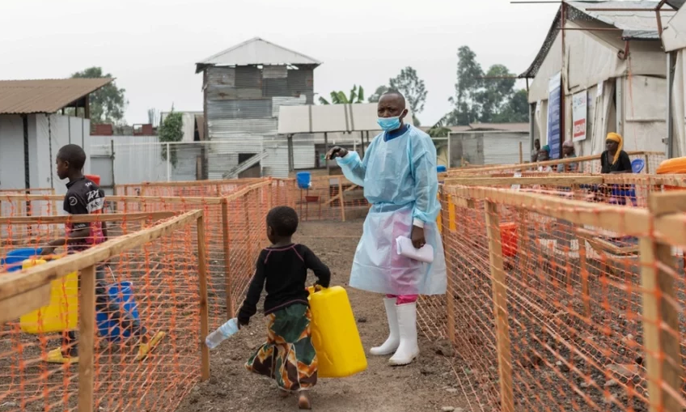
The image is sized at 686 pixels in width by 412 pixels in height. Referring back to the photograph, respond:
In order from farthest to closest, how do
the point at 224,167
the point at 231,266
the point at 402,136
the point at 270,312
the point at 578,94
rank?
1. the point at 224,167
2. the point at 578,94
3. the point at 231,266
4. the point at 402,136
5. the point at 270,312

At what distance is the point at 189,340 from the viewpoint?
16.7 ft

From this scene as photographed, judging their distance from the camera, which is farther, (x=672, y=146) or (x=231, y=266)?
(x=672, y=146)

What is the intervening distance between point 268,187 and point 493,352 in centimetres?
628

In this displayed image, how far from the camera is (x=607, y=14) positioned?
1521 cm

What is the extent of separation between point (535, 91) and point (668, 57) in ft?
30.1

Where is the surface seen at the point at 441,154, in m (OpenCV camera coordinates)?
(4.19, -2.20, 31.84)

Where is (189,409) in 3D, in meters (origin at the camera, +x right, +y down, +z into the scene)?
(-0.87, 1.15, 4.18)

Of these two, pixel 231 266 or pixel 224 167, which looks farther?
pixel 224 167

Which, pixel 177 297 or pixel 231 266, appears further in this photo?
pixel 231 266

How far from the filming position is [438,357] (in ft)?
17.2

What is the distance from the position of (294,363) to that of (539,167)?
9909 millimetres

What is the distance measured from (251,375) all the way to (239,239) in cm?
309

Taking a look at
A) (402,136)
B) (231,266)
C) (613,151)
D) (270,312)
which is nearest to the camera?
(270,312)

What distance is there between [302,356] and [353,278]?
46.1 inches

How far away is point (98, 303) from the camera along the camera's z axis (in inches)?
163

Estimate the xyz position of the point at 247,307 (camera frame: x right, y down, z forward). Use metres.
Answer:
(-0.53, 0.57, 4.14)

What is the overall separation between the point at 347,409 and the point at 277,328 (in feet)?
2.01

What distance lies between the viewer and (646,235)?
1760mm

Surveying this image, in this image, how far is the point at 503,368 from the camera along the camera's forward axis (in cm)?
349

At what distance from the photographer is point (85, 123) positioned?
19.6 metres

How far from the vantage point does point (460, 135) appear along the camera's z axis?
96.9 ft

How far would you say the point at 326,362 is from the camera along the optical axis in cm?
437
